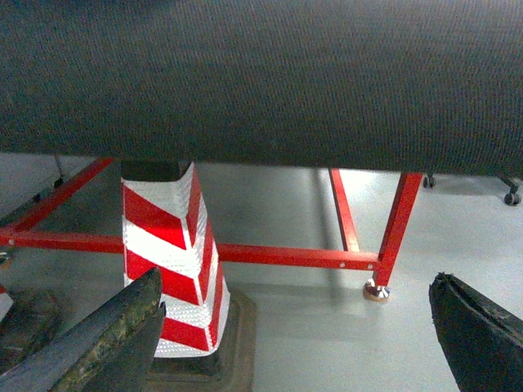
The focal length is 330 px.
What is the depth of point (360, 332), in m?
0.884
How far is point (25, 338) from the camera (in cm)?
78.4
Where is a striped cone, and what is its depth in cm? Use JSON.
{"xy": [167, 232], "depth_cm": 57.8}
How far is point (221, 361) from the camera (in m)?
0.747
